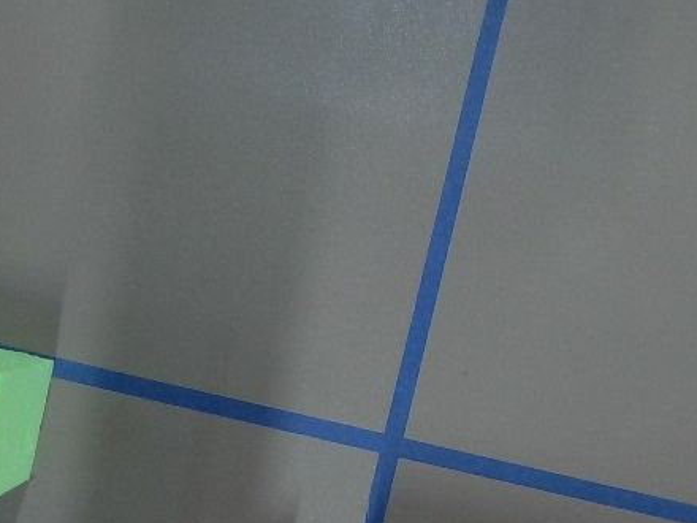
distance camera the spot at (639, 403)
0.36 meters
Find the distance between the spot at (325, 274) and the camera.
0.37 meters
How much distance lies between the spot at (403, 500) and the spot at (578, 64), point to point?
0.24 meters
Estimate the distance between the camera and the spot at (482, 241).
0.37 meters
If you measured straight from the spot at (639, 403) to the spot at (482, 241) with a ruler, what would you get?
0.11 meters
Let me know whether the spot at (167, 189) is farther from the camera than 0.2 meters.
yes
please estimate depth for the spot at (331, 41)
0.37 meters
Compute the depth of the spot at (403, 500) in camera coordinates.
0.36 meters
